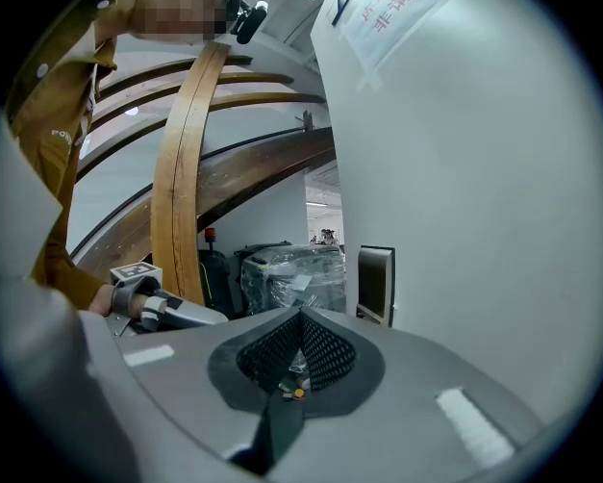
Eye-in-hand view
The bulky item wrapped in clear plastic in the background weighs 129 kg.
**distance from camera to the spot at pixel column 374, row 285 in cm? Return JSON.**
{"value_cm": 20}

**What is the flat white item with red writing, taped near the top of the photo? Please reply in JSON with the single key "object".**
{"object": "paper sign"}

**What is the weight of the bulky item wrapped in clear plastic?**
129 kg

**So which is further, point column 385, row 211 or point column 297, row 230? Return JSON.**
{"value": "point column 297, row 230"}

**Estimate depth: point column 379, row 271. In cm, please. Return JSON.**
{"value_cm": 19}

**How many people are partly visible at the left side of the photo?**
There is one person partly visible at the left side.

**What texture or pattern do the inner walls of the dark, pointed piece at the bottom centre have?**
The inner walls have a mesh-like pattern of small holes.

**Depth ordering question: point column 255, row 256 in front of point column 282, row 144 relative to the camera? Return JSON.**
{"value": false}

